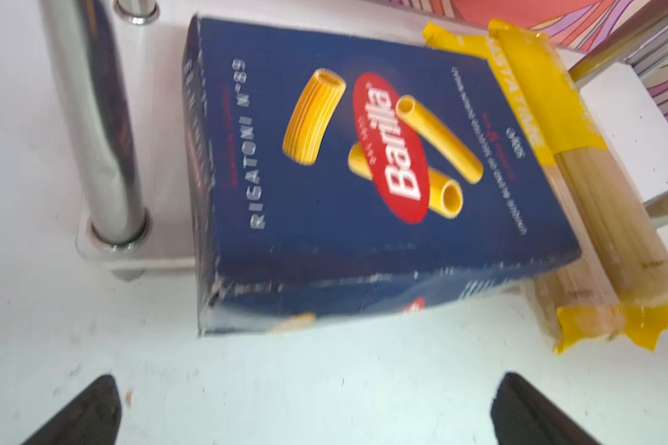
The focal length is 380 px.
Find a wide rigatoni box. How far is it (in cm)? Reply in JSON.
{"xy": [374, 200], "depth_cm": 18.0}
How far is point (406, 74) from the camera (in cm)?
22.9
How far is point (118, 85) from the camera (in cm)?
12.1
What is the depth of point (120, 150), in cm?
13.6
